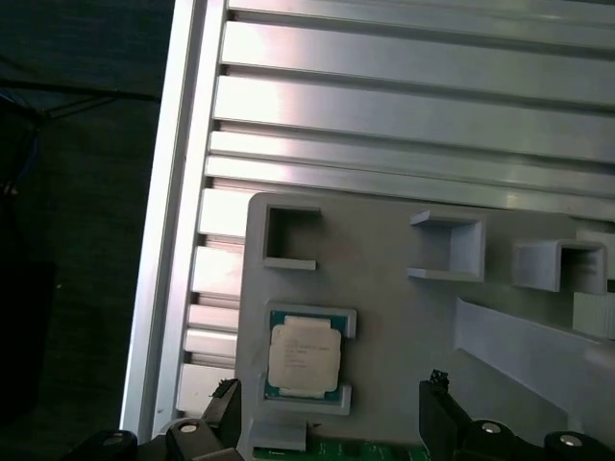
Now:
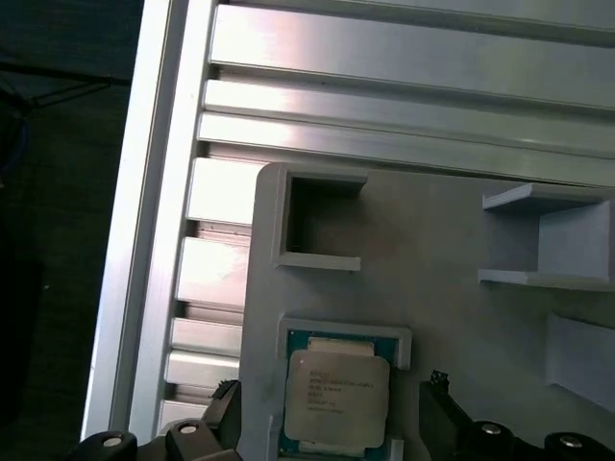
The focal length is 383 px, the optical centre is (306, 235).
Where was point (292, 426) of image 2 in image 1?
[274, 378]
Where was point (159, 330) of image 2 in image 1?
[179, 314]
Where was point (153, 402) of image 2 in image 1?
[175, 368]
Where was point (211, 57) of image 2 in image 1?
[215, 114]
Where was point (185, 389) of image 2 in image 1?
[198, 357]
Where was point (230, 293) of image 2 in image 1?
[230, 286]
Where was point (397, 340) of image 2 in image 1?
[346, 317]
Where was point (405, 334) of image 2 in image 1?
[352, 313]
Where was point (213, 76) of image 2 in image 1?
[216, 128]
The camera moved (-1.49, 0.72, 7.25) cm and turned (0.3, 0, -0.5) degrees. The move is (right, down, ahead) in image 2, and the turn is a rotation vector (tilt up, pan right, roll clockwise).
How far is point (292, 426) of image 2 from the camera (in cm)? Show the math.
Same point in image 1: (274, 378)
Lens distortion: small
With the camera's turn undone = (274, 378) rotated by (-0.3, 0, 0.5) degrees = (273, 380)
Parallax in y = 380 - 426 = -46 px
Pixels from centre = 380 - 235 = 145 px
Depth = (focal length · move down - pixels from centre · move ahead) / parallax = (383 · 0.72 - 145 · 7.25) / (-46) = (275.76 - 1051.25) / (-46) = -775.49 / (-46) = 16.9 cm
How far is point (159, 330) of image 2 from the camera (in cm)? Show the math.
Same point in image 1: (179, 314)
Lens distortion: small
With the camera's turn undone = (179, 314) rotated by (-0.3, 0, 0.5) degrees = (178, 315)
Parallax in x = 178 - 159 = 19 px
Pixels from centre = 178 - 306 = -128 px
Depth = (focal length · move right - pixels from centre · move ahead) / parallax = (383 · (-1.49) - (-128) · 7.25) / 19 = (-570.67 - (-928)) / 19 = 357.33 / 19 = 18.8 cm
